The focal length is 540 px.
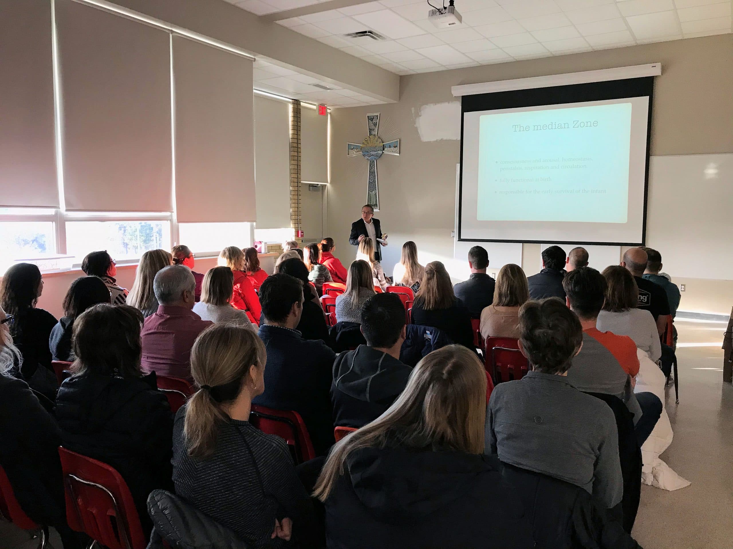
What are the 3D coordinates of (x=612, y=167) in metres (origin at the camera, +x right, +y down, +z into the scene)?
(3.47, -1.51, 7.67)

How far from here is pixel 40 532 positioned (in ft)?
6.97

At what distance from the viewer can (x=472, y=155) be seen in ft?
28.6

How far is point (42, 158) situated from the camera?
4789 mm

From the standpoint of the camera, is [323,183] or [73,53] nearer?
[73,53]

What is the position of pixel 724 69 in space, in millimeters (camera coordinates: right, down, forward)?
(4569, -2618, 6922)

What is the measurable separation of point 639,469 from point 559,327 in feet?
2.51

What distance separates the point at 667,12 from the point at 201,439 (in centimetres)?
704

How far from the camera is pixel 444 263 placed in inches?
363

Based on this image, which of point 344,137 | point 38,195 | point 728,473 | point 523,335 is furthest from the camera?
point 344,137

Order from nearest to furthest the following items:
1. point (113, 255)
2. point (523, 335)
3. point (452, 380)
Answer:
point (452, 380)
point (523, 335)
point (113, 255)

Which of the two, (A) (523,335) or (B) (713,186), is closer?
(A) (523,335)

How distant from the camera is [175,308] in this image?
8.87 ft

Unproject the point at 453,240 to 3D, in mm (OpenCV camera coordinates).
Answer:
(1469, -581, 9141)

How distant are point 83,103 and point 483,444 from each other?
5.24 metres

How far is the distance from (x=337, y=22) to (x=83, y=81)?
3055 mm

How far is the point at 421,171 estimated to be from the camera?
9.29m

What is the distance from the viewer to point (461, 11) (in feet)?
20.5

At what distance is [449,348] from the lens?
131 centimetres

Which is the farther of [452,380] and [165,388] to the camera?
[165,388]

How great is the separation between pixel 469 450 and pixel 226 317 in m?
2.31

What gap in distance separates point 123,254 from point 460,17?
4.32m

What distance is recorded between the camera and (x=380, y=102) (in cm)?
942
